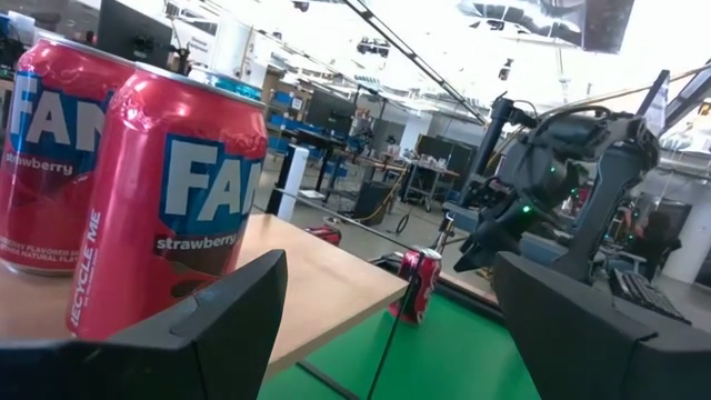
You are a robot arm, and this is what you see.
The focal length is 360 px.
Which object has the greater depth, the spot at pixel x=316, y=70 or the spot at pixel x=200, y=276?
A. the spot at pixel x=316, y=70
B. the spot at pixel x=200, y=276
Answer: A
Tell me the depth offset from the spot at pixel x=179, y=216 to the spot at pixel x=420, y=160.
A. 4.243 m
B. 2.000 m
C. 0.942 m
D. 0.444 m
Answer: A
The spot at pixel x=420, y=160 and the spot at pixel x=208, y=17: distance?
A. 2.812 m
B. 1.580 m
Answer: A
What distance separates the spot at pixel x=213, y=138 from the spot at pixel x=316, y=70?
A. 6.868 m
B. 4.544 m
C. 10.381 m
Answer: B
